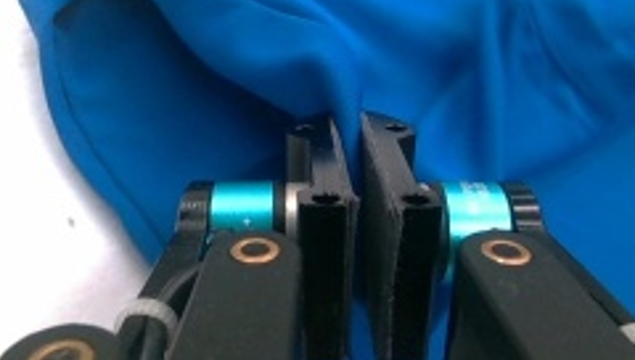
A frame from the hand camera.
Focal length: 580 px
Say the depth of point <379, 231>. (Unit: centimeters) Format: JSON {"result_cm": 9.2}
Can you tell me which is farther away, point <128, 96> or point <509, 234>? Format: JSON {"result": "point <128, 96>"}
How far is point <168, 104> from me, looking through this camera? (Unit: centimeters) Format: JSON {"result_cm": 13.2}
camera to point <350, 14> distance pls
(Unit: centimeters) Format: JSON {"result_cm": 16.3}
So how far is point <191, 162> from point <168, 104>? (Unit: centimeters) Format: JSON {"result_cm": 1.7}
